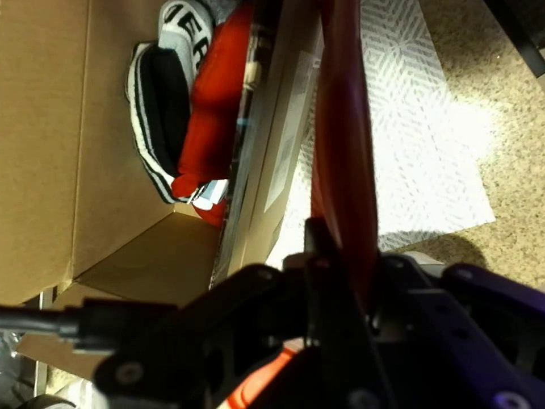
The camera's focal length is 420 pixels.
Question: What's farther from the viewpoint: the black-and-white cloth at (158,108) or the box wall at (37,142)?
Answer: the black-and-white cloth

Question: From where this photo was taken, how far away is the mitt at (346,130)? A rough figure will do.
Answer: approximately 14 centimeters

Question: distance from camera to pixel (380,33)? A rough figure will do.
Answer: approximately 50 centimeters

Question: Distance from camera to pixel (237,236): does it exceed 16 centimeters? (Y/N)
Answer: Y

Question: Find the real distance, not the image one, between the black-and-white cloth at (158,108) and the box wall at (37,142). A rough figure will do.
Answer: approximately 10 centimeters

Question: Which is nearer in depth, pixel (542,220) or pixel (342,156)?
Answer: pixel (342,156)

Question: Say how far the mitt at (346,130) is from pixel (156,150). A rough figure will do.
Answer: approximately 28 centimeters

